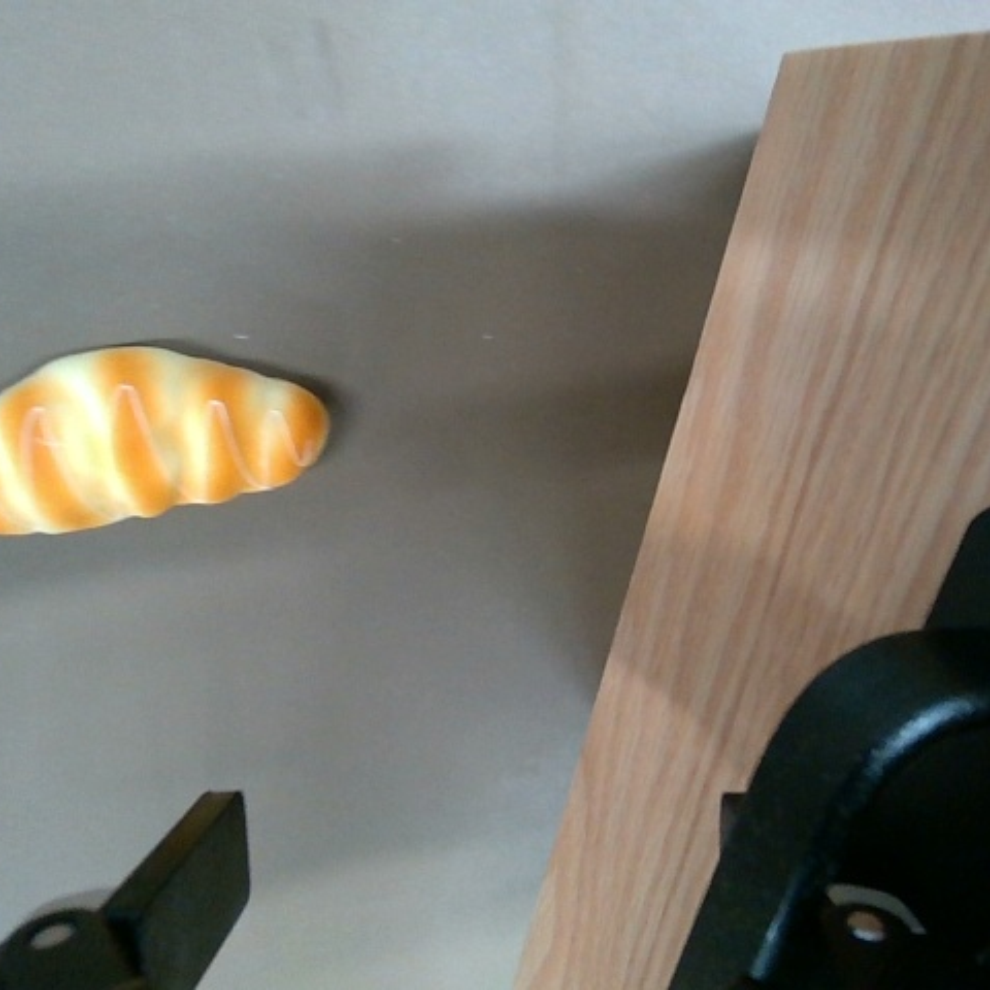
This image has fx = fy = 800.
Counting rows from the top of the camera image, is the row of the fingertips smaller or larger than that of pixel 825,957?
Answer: smaller
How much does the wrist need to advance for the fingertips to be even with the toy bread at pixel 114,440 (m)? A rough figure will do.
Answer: around 0.11 meters
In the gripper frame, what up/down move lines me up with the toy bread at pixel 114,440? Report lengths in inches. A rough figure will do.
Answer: up by 2 inches
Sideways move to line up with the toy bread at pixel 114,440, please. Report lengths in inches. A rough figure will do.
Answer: left by 5 inches
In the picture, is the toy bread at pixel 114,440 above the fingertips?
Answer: yes
